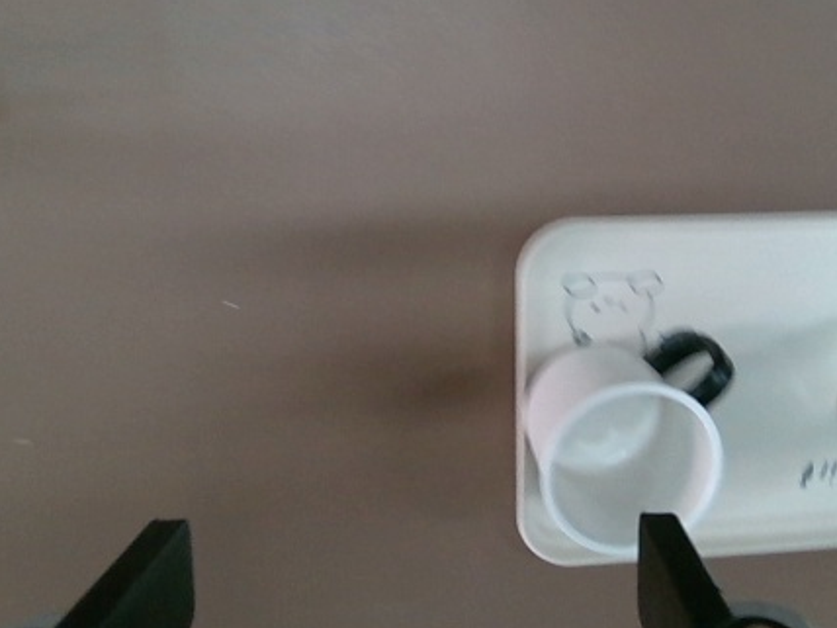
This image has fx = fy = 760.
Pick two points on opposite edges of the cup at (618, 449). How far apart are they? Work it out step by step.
True size ≈ 10.3 cm
Edge pixels: (536, 462), (718, 435)
Size in the image = √((718 - 536)² + (462 - 435)²) = 184 px
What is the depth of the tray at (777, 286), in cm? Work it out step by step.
True size ≈ 21.9 cm
Edge pixels: (753, 216), (762, 552)
Size in the image = √((762 - 753)² + (552 - 216)²) = 336 px
Depth = focal length · true size / size in the image = 760 · 21.9 / 336 = 49.5 cm
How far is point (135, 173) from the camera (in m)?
0.419
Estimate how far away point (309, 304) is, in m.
0.441
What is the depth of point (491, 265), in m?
0.448
